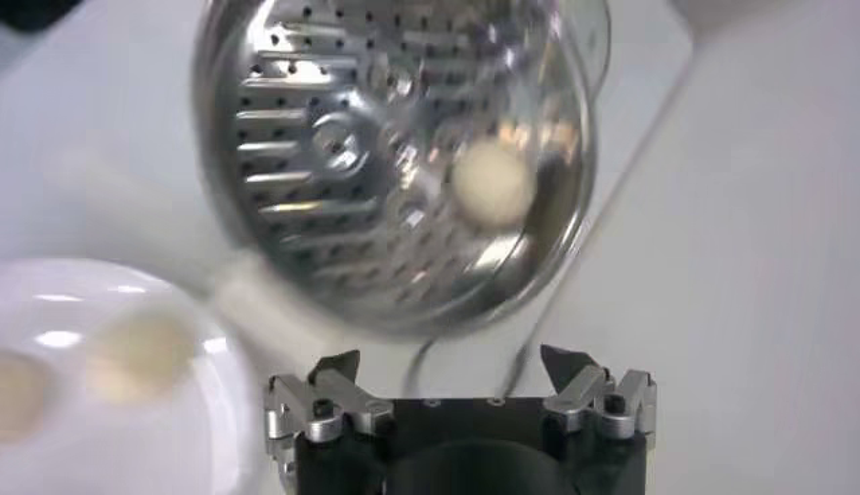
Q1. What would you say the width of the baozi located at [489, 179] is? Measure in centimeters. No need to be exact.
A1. Maybe 6 cm.

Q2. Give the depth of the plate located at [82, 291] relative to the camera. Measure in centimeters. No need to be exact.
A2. 39 cm from the camera.

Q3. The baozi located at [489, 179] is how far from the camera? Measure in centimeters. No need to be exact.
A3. Roughly 36 cm.

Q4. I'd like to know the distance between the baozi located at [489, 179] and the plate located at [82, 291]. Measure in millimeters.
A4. Straight line: 367 mm.

